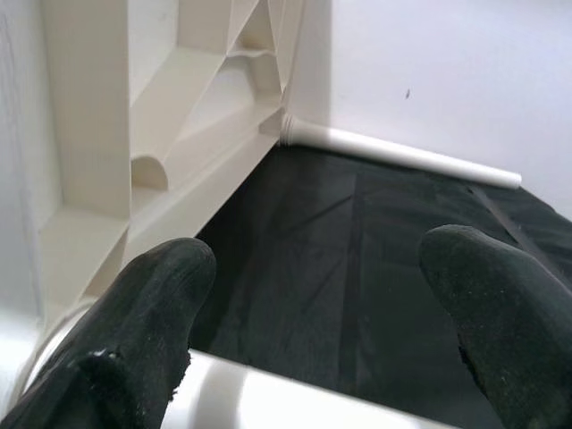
How far apart are pixel (409, 76) and pixel (522, 286) in real space, point to point? (Unit: meters)
Answer: about 0.581 m
How far apart are pixel (353, 376) and pixel (313, 260) in real space, point to point? (Unit: meters)
Answer: about 0.133 m
How far apart are pixel (163, 188) and pixel (102, 308) in real space, point to point? (Unit: meters)
Answer: about 0.141 m
Work out how far pixel (409, 76) is from the camera's viewpoint. (Unit: meters)
Answer: about 0.576 m
Report the depth difference of pixel (313, 260) with respect to pixel (372, 351). (Unit: meters)
Answer: about 0.094 m
Depth reading at pixel (102, 308)? (Unit: meters)
Answer: about 0.064 m
Depth to pixel (522, 286), please. (Unit: meters)
Answer: about 0.065 m
